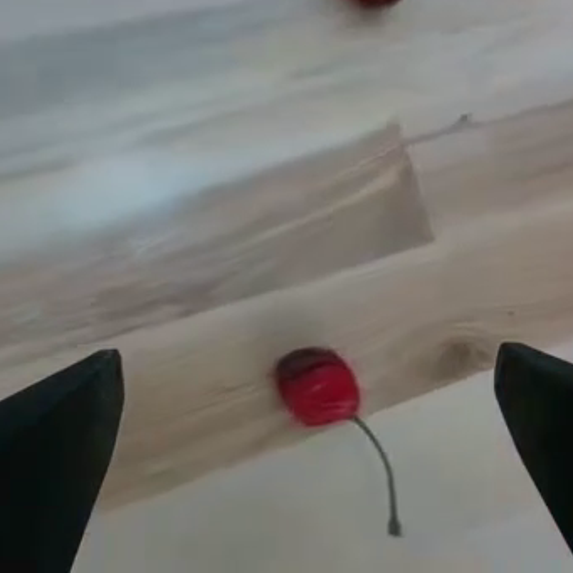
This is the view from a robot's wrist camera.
<question>Please estimate how far the stemmed cherry @ (316, 385) lies ahead of the gripper tips along its pointing axis. (in cm)</question>
<answer>roughly 2.9 centimetres</answer>
<question>The stemmed cherry @ (316, 385), left or right of the fingertips, and how much in cm?</question>
<answer>right: 0.5 centimetres</answer>
